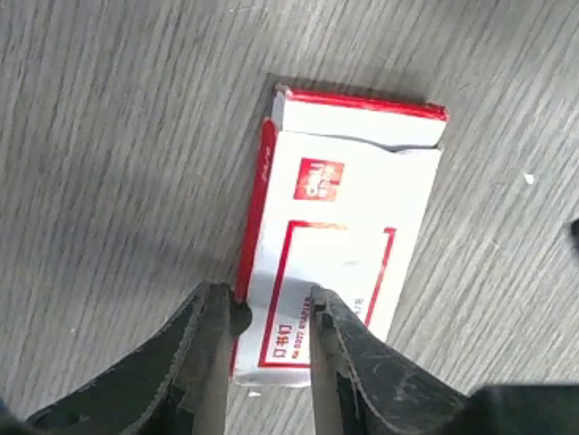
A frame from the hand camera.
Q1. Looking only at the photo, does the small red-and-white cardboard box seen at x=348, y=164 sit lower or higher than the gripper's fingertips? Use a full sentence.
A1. The small red-and-white cardboard box seen at x=348, y=164 is higher in the photo.

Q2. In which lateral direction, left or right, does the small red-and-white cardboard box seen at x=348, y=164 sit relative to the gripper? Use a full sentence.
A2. Horizontally, the small red-and-white cardboard box seen at x=348, y=164 is offset from the gripper to the right.

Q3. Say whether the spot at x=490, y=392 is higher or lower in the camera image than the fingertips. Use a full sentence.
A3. The spot at x=490, y=392 is lower in the camera image.

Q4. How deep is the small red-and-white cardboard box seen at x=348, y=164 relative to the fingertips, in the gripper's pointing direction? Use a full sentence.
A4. The small red-and-white cardboard box seen at x=348, y=164 lies ahead of the gripper tips, along the gripper axis, by 1.6 centimetres.

